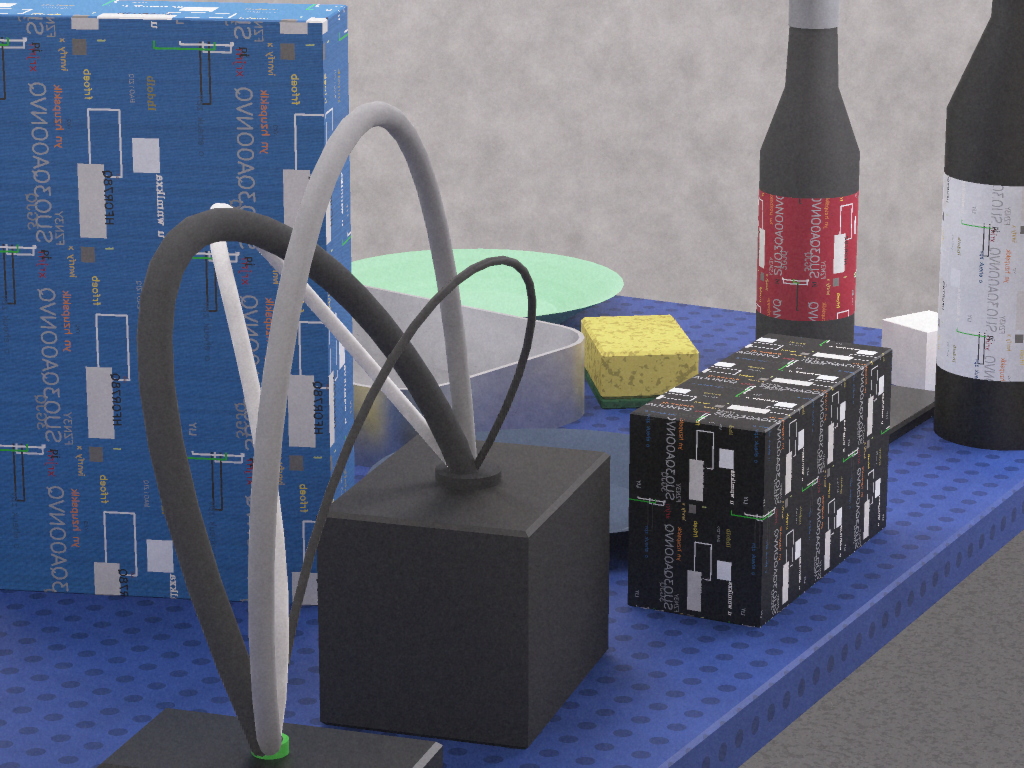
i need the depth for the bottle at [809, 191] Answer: approximately 1.67 m
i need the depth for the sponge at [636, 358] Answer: approximately 1.65 m
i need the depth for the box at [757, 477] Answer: approximately 1.28 m
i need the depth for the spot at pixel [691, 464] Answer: approximately 1.29 m
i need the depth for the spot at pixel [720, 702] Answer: approximately 1.21 m
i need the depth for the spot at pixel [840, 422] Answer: approximately 1.36 m
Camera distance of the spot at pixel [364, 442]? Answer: approximately 1.54 m
